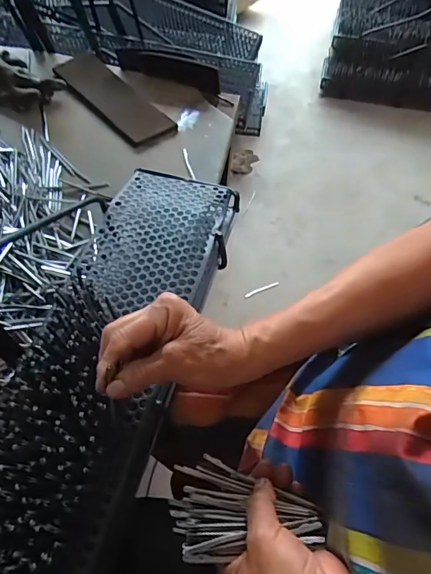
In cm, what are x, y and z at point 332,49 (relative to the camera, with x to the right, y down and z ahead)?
(41.6, -84.1, 150.0)

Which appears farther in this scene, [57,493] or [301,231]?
[301,231]

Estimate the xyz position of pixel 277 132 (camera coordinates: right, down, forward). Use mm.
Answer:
(217, -538, 1476)

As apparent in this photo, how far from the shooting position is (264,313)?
113.1 cm

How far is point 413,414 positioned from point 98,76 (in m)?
0.768

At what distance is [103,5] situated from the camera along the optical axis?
0.938 metres

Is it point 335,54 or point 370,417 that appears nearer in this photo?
point 370,417

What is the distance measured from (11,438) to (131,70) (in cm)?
68.4

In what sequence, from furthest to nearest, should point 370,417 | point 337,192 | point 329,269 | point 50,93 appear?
point 337,192
point 329,269
point 50,93
point 370,417

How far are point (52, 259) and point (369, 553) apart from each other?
48.8 cm

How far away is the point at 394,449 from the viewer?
0.864ft

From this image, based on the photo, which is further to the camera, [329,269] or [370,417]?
[329,269]

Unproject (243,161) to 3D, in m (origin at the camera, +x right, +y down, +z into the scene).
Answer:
(0.089, -0.405, 1.370)

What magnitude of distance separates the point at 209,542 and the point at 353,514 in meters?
0.106

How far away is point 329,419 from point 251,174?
3.689 feet

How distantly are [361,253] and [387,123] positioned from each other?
60.6 cm

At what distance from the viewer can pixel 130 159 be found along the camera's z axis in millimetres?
684

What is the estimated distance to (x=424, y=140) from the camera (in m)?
1.482

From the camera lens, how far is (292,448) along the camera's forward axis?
414mm

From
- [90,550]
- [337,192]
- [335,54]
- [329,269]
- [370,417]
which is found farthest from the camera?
[335,54]

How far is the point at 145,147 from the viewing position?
2.282 feet

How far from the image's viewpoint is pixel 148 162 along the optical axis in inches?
27.13
